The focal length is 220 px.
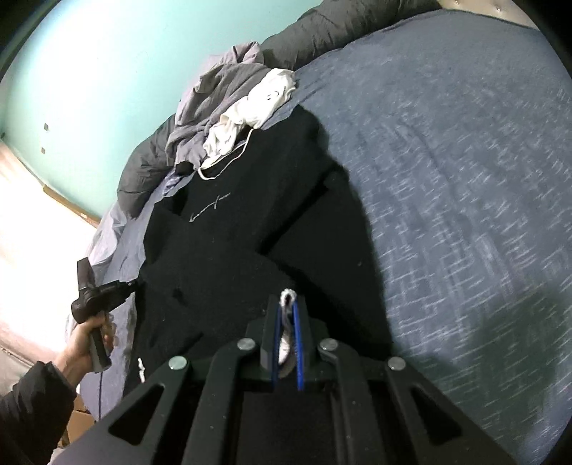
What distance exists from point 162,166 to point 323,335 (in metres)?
1.037

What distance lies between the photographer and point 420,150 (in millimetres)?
156

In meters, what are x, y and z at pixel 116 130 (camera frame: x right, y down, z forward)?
(-1.094, -0.760, 0.964)

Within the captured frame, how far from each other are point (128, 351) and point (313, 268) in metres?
0.446

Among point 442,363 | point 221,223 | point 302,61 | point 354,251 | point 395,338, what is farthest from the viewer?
point 302,61

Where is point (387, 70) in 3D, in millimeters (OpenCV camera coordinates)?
(177, -304, 256)

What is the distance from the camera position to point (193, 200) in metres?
0.417

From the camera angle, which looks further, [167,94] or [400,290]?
[167,94]

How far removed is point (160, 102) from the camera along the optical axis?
893mm

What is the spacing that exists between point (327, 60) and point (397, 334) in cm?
70.6

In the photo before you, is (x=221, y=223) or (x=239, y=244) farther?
(x=221, y=223)

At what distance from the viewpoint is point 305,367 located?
0.069m

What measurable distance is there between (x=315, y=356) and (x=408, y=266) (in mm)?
89

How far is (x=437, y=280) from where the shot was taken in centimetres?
10.7

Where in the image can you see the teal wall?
(107, 72)

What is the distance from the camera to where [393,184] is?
0.164 metres

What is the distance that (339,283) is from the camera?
14.7 centimetres

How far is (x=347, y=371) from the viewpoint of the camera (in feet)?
0.205
